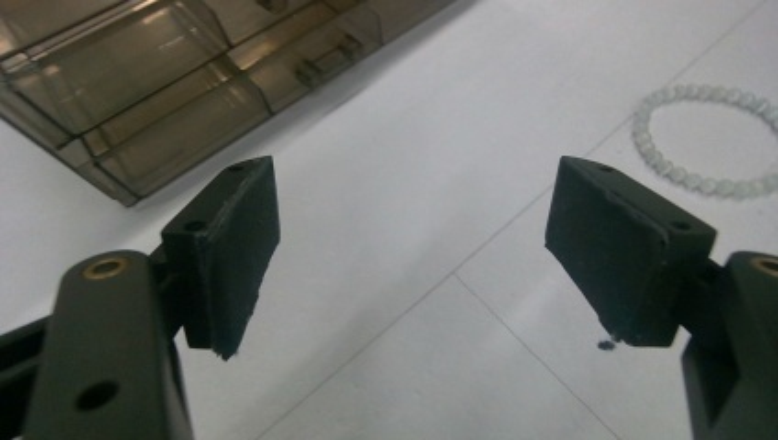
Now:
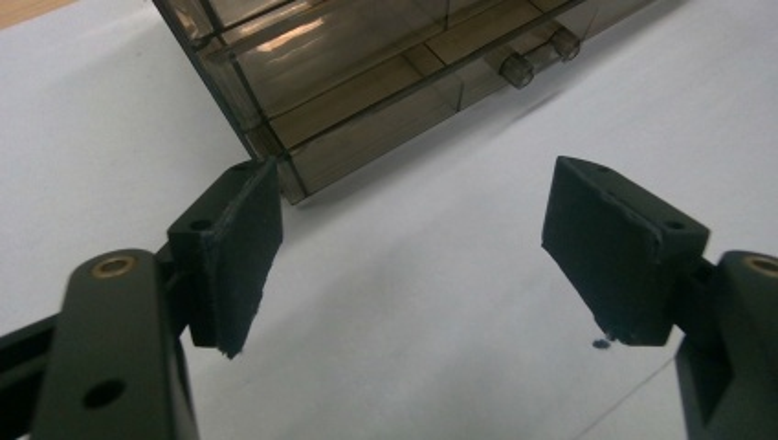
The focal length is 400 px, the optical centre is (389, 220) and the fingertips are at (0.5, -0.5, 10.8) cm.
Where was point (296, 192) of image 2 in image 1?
[126, 196]
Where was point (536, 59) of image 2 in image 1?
[326, 63]
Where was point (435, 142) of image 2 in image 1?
[256, 142]
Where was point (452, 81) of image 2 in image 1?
[252, 90]
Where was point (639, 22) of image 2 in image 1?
[435, 23]
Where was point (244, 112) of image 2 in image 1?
[49, 133]
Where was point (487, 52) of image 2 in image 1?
[278, 58]
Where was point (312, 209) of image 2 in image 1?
[147, 210]
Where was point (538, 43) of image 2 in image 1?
[328, 49]
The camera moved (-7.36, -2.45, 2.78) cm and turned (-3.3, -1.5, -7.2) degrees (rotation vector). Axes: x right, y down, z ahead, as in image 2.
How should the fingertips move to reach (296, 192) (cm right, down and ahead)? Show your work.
Match in image 1: (126, 196)
Lens distortion: small
Without the rotation = (126, 196) rotated by (3.3, 1.5, 7.2) degrees = (145, 142)
Shift in x = 145 − 296 = -151 px
Pixels from centre = 145 − 389 = -244 px
Depth = (focal length × move right − pixels from centre × move ahead) ÷ shift = (400 × (-7.36) − (-244) × 2.78) ÷ (-151) = (-2944 − (-678.32)) ÷ (-151) = -2265.68 ÷ (-151) = 15.0 cm
Right of the camera = (x − centre x) × depth ÷ focal length = (296 − 389) × 15.0 ÷ 400 = -3.5 cm
Down from the camera = (y − centre y) × depth ÷ focal length = (192 − 220) × 15.0 ÷ 400 = -1.1 cm
From the fingertips = (right, down, depth) − fingertips = (-3.5, -1.1, 15.0) − (0.5, -0.5, 10.8) = (-4.0, -0.6, 4.2) cm
Between the fingers? no
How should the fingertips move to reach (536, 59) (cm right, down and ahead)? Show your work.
Match in image 1: (326, 63)
Lens distortion: small
Without the rotation = (326, 63) rotated by (3.3, 1.5, 7.2) degrees = (357, 30)
Shift in x = 357 − 536 = -179 px
Pixels from centre = 357 − 389 = -32 px
Depth = (focal length × move right − pixels from centre × move ahead) ÷ shift = (400 × (-7.36) − (-32) × 2.78) ÷ (-179) = (-2944 − (-88.96)) ÷ (-179) = -2855.04 ÷ (-179) = 15.9 cm
Right of the camera = (x − centre x) × depth ÷ focal length = (536 − 389) × 15.9 ÷ 400 = 5.8 cm
Down from the camera = (y − centre y) × depth ÷ focal length = (59 − 220) × 15.9 ÷ 400 = -6.4 cm
From the fingertips = (right, down, depth) − fingertips = (5.8, -6.4, 15.9) − (0.5, -0.5, 10.8) = (5.3, -5.9, 5.1) cm
Between the fingers? no
